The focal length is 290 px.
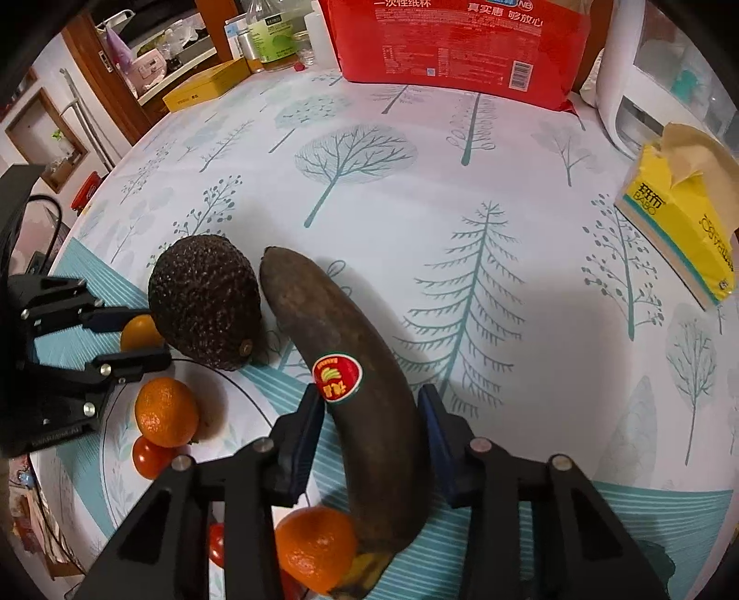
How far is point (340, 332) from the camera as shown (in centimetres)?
10.8

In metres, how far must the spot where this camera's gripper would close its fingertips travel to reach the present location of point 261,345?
0.07

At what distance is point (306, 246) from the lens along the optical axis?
0.548 feet

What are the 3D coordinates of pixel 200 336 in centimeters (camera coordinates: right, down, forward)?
(-7.5, 0.8, 10.8)

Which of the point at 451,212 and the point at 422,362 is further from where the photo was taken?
the point at 451,212

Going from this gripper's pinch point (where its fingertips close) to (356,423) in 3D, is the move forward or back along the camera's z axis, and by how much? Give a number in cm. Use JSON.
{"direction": "back", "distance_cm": 3.4}

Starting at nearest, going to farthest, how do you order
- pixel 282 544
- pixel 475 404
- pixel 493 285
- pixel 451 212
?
pixel 282 544 → pixel 475 404 → pixel 493 285 → pixel 451 212

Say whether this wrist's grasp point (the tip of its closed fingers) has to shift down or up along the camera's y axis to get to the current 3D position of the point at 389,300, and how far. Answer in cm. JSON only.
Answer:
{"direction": "up", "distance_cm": 4.5}

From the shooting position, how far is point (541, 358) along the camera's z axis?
0.13 metres

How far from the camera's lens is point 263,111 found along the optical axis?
258 millimetres

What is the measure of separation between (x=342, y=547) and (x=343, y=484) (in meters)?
0.04

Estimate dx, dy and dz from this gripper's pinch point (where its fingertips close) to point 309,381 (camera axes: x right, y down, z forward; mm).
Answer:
(-32, -5, 8)

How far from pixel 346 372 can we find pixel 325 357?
0.034 feet

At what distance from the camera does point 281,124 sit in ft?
0.77

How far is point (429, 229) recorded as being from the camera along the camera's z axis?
0.530 ft

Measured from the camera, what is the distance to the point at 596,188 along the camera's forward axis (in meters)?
0.16

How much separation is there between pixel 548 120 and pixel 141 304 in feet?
1.41

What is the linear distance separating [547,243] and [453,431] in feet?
0.45

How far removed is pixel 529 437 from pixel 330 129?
279 millimetres

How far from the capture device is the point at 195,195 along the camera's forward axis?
210 mm

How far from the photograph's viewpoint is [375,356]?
0.348 feet

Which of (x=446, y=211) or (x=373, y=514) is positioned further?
(x=446, y=211)

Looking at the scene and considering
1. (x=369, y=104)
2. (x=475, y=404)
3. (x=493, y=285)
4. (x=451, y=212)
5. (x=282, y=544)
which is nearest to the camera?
(x=282, y=544)

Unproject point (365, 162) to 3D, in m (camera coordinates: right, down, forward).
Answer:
(-0.004, -0.118, 0.191)

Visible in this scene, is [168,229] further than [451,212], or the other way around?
[168,229]

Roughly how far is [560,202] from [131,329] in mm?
306

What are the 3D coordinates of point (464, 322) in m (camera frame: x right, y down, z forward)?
(0.048, 0.003, 0.138)
